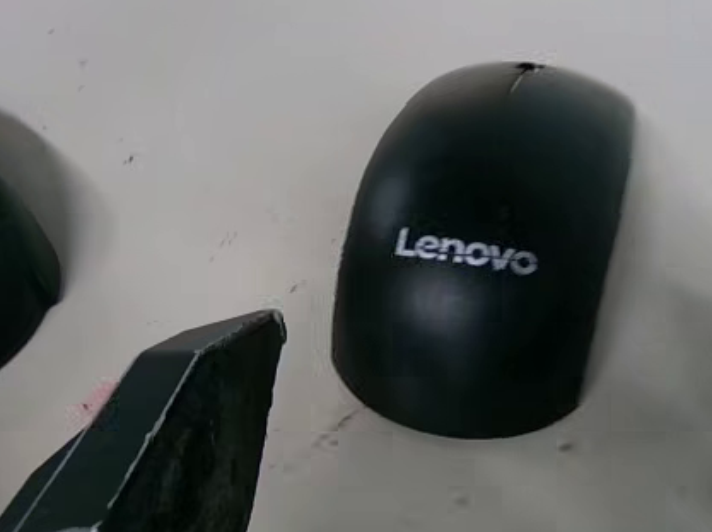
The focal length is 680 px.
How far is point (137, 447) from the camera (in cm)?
6.1
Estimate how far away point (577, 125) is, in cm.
14.9
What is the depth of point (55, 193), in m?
0.168
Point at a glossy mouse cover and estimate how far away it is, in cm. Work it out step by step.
Location: (487, 210)
Edges: (351, 219), (605, 275)
Span in the image = √((605 - 351)² + (275 - 219)²) = 260 px
Real span ≈ 5.2 cm
Distance = focal length × real span / span in the image = 680 × 5.2 / 260 = 13.6 cm
